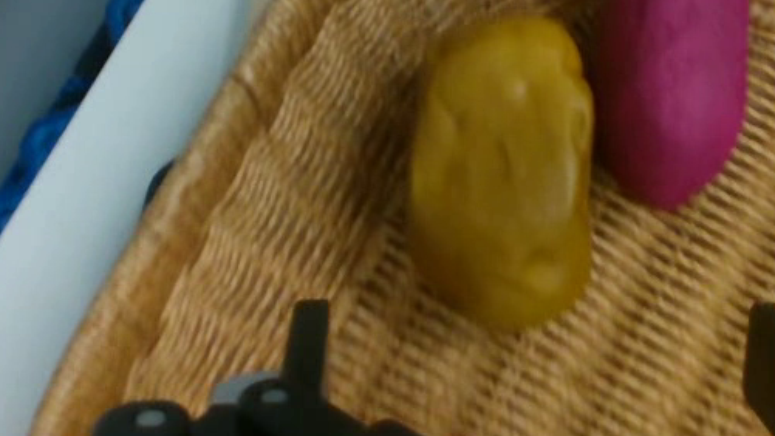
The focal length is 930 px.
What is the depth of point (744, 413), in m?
0.283
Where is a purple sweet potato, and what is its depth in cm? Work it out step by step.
Position in the image: (672, 53)
Edge pixels: (605, 11), (747, 14)
Size in pixels = sqrt((747 - 605)**2 + (14 - 11)**2) = 142 px
True size ~ 4.0 cm
Depth = focal length * true size / size in pixels = 930 * 4.0 / 142 = 26.2 cm
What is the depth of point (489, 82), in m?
0.261
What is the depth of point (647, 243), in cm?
30.0
